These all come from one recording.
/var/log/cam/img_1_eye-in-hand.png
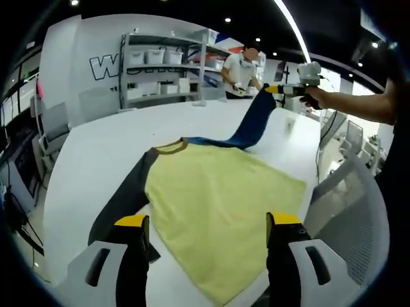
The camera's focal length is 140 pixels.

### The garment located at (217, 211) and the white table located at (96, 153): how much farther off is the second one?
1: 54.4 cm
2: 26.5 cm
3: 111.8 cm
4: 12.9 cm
4

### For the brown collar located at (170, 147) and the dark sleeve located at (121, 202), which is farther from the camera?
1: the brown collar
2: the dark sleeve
1

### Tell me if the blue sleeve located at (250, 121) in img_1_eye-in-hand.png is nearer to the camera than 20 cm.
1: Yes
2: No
2

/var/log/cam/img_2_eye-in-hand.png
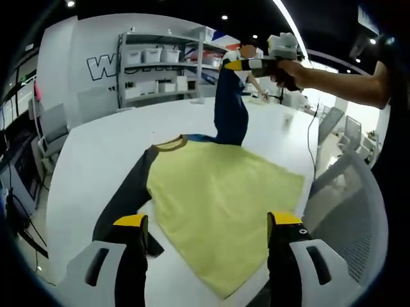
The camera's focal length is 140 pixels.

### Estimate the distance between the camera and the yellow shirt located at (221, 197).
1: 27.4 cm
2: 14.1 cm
1

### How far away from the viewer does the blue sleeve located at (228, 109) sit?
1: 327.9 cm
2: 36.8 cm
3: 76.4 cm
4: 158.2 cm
2

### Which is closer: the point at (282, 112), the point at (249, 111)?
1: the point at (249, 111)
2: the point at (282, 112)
1

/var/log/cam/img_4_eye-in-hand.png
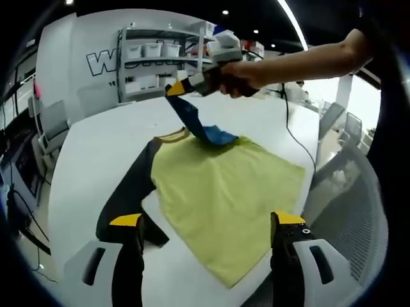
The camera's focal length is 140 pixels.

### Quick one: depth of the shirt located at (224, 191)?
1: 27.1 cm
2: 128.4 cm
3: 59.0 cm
1

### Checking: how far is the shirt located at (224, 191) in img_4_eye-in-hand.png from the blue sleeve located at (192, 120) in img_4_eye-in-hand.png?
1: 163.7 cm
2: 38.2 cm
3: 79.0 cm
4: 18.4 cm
4

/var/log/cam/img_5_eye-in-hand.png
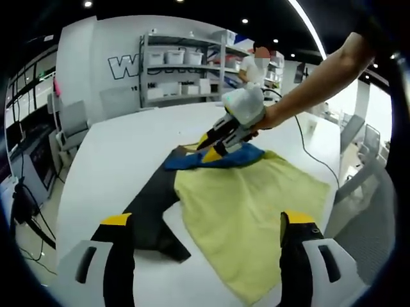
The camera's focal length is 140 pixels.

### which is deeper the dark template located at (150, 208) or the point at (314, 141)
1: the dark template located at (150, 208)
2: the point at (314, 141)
2

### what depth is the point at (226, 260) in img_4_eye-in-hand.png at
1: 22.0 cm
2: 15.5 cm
2

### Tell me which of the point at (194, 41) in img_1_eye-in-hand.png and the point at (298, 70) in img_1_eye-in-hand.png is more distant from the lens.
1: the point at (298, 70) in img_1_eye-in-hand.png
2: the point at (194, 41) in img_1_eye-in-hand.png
2

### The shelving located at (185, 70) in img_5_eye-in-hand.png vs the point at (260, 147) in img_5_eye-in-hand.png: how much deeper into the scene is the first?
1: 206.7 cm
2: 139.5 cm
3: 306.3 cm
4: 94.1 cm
1

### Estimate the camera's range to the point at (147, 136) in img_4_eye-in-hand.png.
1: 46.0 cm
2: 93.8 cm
1

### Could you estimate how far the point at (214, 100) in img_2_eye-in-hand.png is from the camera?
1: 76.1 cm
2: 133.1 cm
2

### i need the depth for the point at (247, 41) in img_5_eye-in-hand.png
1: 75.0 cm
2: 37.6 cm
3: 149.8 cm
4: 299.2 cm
4

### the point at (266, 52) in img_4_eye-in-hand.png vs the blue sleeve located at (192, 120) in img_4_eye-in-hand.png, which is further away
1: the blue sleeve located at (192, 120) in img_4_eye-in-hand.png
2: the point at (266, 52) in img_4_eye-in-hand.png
2

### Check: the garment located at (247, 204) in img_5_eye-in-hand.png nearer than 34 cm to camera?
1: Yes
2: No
1

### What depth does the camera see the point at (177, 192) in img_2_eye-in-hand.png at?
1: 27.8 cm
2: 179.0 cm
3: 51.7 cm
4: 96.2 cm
1

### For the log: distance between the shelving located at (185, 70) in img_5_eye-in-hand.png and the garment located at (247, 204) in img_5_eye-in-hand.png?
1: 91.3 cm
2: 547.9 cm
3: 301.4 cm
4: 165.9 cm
3

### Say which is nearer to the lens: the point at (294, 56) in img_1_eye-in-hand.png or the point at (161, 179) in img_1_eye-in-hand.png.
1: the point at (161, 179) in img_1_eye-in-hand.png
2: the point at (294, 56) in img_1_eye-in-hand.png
1

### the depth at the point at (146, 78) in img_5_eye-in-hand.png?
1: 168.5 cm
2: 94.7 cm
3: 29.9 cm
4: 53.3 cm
1

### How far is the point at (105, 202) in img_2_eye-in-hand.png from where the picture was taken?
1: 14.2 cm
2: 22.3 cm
2

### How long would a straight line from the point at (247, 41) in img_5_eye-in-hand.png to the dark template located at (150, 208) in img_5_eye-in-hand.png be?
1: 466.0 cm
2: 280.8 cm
1

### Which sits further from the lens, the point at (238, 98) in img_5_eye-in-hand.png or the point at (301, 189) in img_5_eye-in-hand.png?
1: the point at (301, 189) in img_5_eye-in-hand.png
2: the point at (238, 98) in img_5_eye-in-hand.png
1

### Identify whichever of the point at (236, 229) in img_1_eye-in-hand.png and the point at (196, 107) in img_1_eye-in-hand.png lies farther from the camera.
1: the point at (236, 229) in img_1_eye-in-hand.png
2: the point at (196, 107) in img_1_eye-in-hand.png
2

